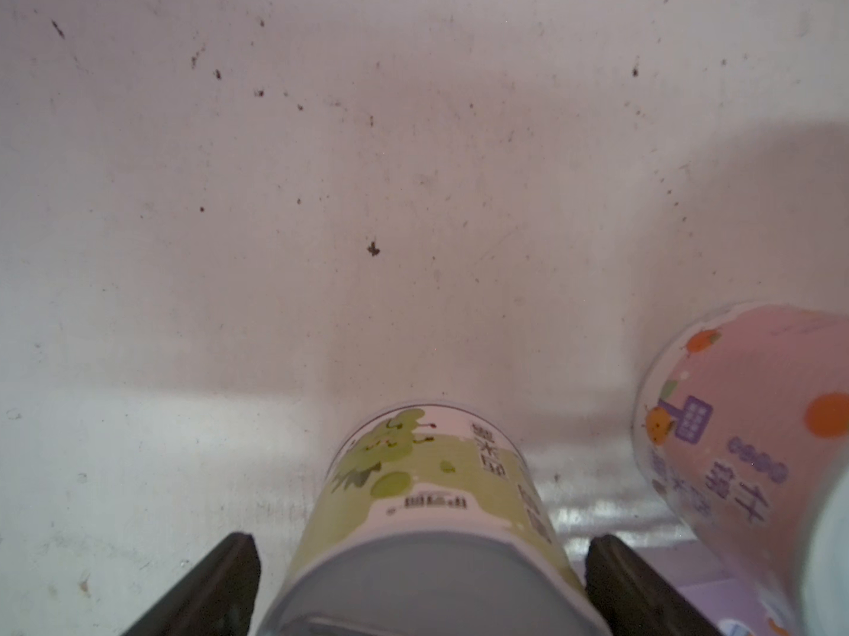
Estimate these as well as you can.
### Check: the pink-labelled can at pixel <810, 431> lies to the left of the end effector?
no

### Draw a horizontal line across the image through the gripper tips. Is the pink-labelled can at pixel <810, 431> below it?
no

